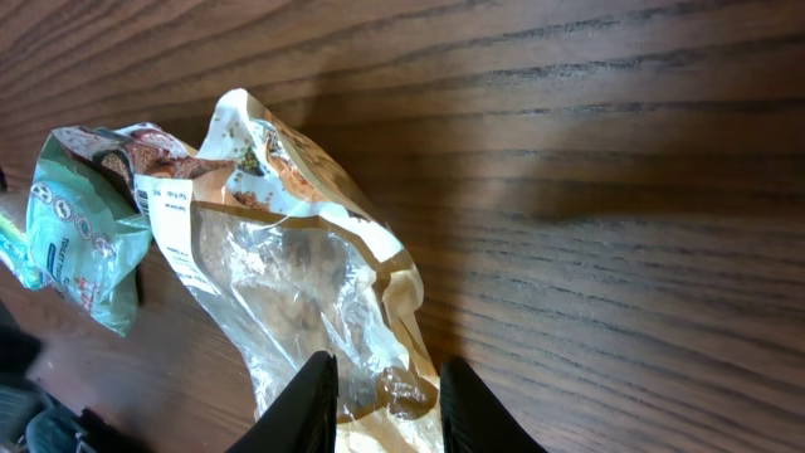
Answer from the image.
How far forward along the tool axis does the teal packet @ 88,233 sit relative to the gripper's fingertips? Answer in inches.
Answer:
approx. 5 in
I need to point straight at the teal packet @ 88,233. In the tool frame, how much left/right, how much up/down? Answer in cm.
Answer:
16 cm left, then 2 cm down
